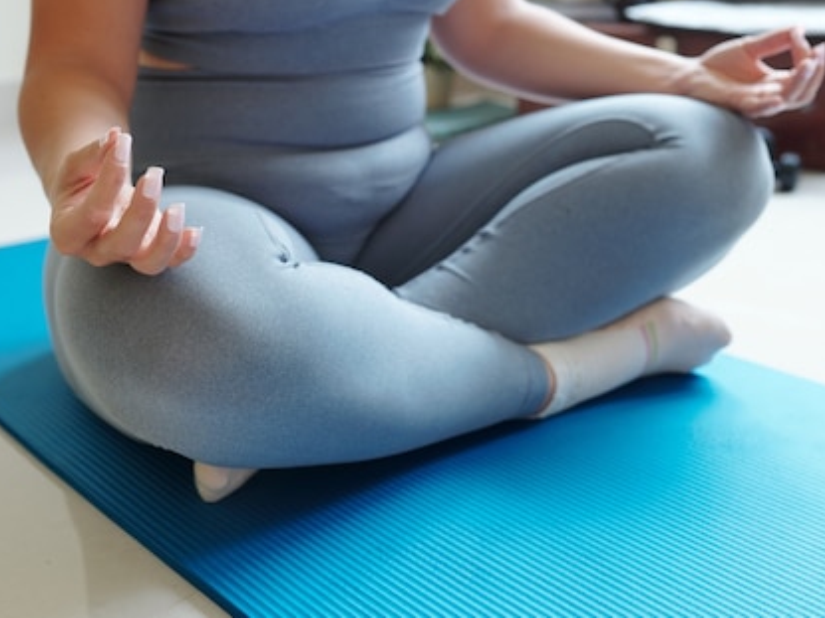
the gray leggings at (410, 287) camera depth (meters) ... 2.27
